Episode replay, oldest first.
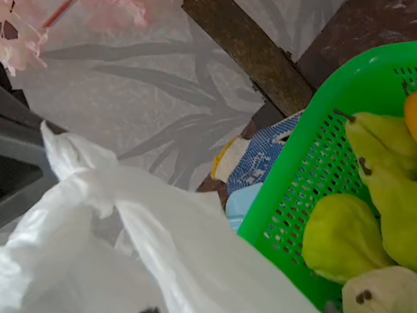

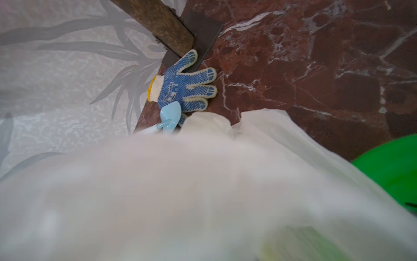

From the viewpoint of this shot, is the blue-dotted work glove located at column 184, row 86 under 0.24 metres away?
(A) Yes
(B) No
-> (B) No
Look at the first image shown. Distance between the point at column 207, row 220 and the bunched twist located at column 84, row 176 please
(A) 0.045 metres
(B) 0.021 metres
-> (A) 0.045 metres
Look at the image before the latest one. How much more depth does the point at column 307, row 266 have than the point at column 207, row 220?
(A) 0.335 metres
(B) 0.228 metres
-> (B) 0.228 metres
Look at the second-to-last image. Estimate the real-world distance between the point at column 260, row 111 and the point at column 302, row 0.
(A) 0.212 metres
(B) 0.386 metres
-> (A) 0.212 metres
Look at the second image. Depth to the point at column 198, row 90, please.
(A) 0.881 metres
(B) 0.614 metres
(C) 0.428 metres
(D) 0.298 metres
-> (D) 0.298 metres
